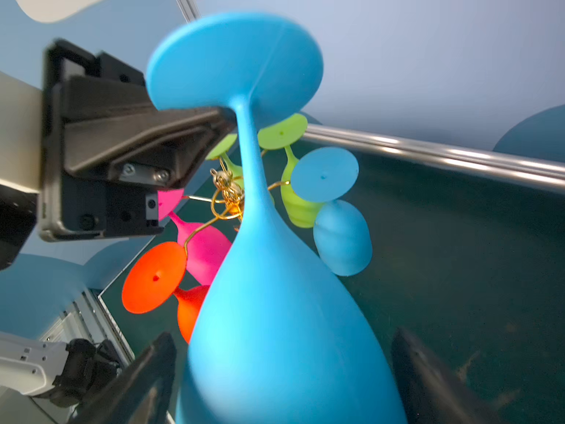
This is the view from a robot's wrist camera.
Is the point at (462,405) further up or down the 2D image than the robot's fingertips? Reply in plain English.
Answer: The point at (462,405) is further down in the 2D image.
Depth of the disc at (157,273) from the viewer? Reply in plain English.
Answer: In this image, the depth of the disc at (157,273) is roughly 26.4cm.
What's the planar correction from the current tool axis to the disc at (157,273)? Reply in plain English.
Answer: In the gripper's frame, pointing the fingers straight at the disc at (157,273) calls for a shift of 12.7cm left and 9.6cm down.
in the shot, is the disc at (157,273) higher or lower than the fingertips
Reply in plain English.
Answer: The disc at (157,273) is higher in the shot.
